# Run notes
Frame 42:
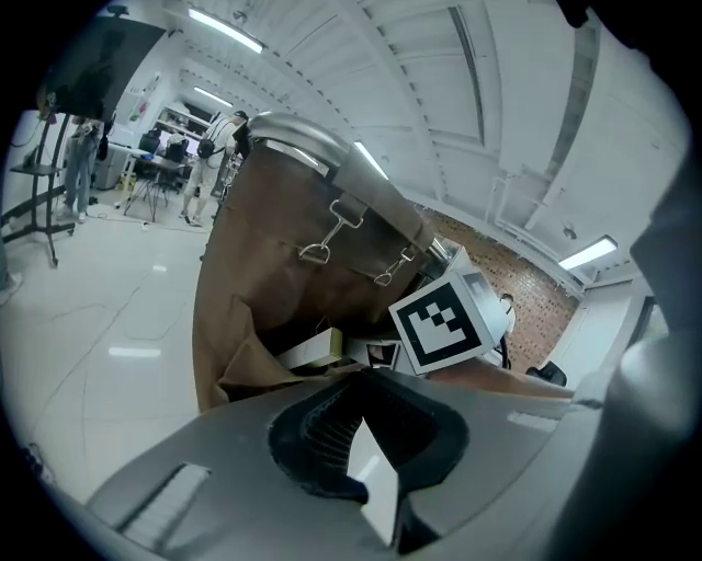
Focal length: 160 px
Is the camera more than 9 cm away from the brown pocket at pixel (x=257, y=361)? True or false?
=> True.
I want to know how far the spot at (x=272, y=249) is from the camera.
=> 13.9 cm.
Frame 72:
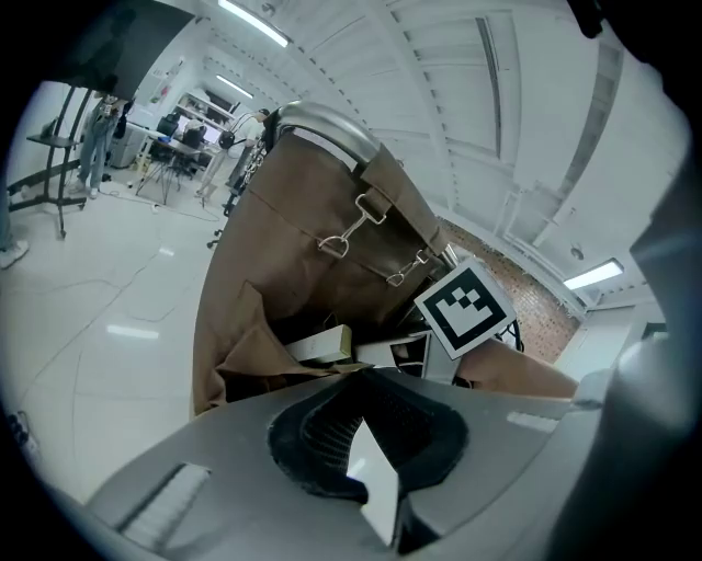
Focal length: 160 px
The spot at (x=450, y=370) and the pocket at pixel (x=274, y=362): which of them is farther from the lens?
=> The pocket at pixel (x=274, y=362).
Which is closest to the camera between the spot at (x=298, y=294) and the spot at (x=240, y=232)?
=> The spot at (x=240, y=232).
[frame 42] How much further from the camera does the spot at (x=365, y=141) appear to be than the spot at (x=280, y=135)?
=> 261.3 cm.
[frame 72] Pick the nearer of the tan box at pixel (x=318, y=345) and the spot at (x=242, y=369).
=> The tan box at pixel (x=318, y=345).
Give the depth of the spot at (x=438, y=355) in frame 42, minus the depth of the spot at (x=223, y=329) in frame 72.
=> -6.1 cm.
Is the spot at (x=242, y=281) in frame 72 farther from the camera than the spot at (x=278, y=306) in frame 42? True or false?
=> False.
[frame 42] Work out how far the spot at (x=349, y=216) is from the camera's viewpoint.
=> 13.0 cm.
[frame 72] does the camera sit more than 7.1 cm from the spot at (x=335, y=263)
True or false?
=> True.
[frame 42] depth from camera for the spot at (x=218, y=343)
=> 16.1 cm.
